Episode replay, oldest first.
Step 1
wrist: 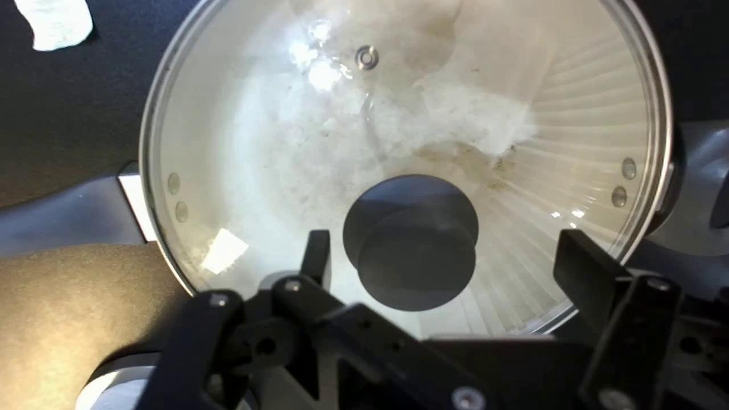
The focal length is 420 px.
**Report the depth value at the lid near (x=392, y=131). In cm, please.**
27.6

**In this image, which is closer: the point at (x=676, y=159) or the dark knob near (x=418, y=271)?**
dark knob near (x=418, y=271)

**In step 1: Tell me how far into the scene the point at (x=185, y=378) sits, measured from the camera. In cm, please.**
8.2

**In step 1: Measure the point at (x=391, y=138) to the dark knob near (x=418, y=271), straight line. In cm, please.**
12.1

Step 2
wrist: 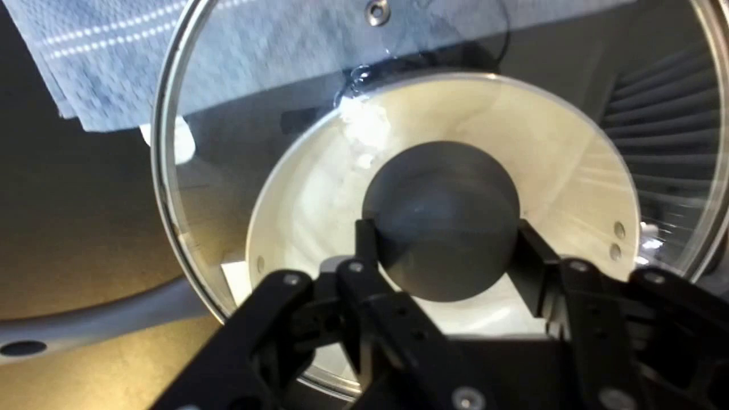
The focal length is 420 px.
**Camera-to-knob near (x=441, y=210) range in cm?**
15.0

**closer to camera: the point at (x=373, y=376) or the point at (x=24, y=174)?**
point at (x=373, y=376)

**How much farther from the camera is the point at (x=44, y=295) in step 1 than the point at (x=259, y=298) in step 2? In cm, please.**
22.4

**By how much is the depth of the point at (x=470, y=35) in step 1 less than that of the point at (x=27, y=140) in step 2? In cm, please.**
6.6

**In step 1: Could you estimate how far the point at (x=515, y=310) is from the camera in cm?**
29.1

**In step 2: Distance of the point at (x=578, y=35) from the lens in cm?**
28.3

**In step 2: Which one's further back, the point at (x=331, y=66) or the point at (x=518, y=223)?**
point at (x=331, y=66)

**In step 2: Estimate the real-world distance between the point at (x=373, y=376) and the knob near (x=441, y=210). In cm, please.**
6.7

